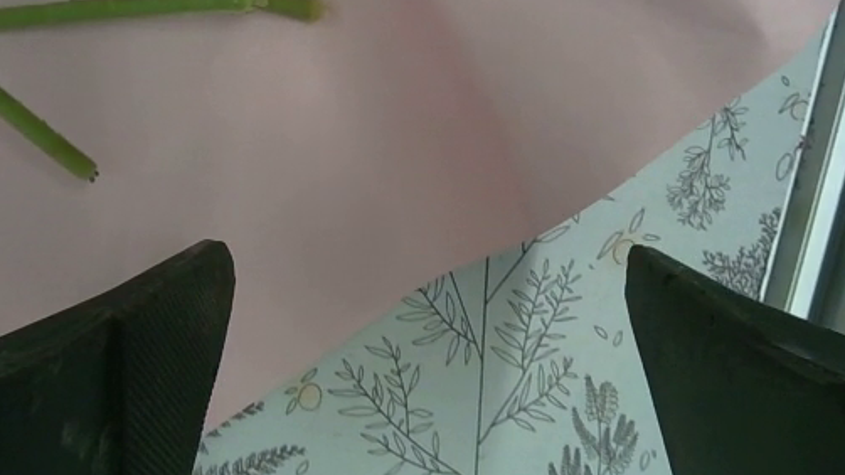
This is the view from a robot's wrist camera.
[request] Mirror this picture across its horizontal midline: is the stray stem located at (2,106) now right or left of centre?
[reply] left
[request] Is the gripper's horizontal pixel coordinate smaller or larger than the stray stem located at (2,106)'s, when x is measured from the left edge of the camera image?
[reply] larger
